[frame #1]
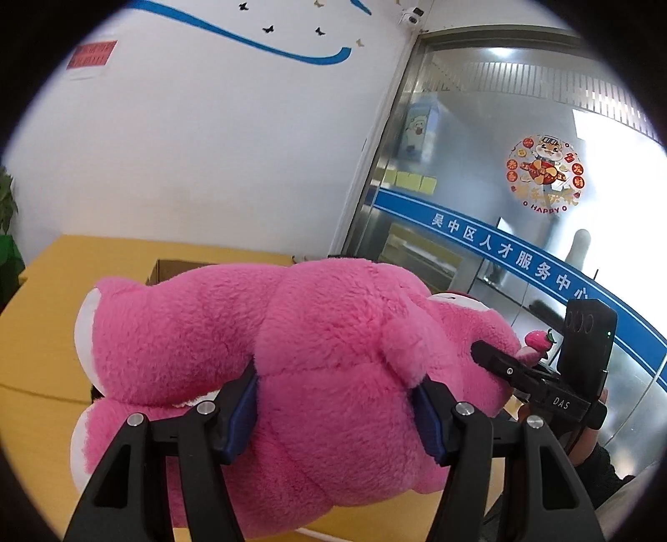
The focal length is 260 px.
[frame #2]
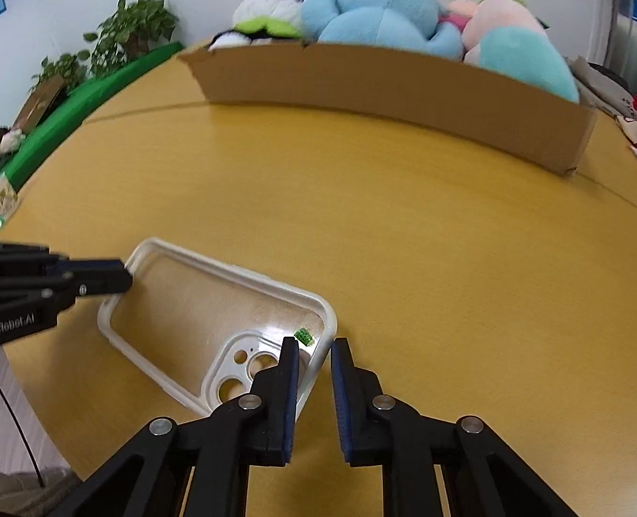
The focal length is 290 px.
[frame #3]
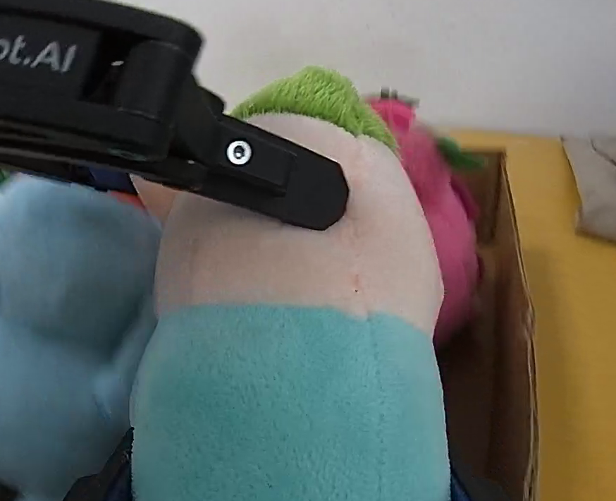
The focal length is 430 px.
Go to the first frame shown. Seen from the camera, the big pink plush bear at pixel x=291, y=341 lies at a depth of 0.098 m.
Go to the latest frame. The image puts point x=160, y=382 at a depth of 0.089 m.
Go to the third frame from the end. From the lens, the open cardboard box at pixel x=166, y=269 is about 0.501 m away.
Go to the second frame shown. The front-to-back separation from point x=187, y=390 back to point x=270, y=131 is 0.131 m.
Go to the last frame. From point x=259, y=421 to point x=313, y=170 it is 0.055 m.
